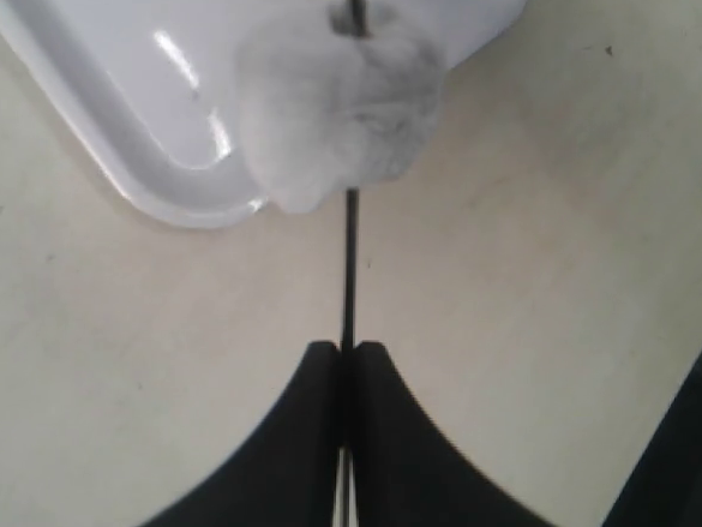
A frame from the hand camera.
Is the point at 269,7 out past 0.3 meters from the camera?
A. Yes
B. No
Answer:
B.
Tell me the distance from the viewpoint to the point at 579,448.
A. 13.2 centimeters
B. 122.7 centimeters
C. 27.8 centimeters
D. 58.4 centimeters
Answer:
C.
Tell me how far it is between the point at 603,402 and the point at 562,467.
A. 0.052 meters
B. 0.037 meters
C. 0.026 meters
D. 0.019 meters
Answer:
B.
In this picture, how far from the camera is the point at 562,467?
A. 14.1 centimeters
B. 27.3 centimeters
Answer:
B.
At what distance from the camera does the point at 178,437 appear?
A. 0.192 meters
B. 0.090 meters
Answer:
A.
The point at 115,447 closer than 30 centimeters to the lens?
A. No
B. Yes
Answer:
B.
